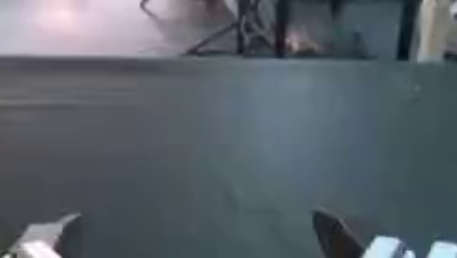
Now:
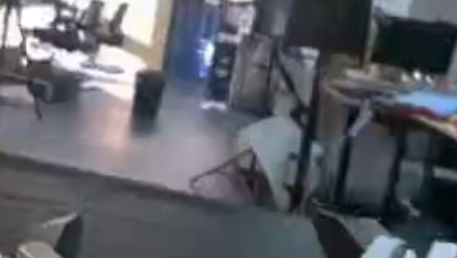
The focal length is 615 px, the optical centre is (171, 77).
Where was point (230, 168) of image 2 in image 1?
out of view
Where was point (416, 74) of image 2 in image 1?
out of view
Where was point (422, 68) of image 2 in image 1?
out of view
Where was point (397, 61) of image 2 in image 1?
out of view
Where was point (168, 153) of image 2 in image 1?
out of view
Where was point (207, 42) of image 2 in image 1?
out of view
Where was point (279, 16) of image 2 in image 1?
out of view
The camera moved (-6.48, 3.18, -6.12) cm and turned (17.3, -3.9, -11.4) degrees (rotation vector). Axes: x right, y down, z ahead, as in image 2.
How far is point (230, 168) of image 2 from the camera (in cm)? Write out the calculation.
Same point in image 1: out of view, so can't triangulate
Depth ≈ 415.2 cm
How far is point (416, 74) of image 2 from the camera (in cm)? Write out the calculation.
Same point in image 1: out of view, so can't triangulate
Depth ≈ 414.1 cm
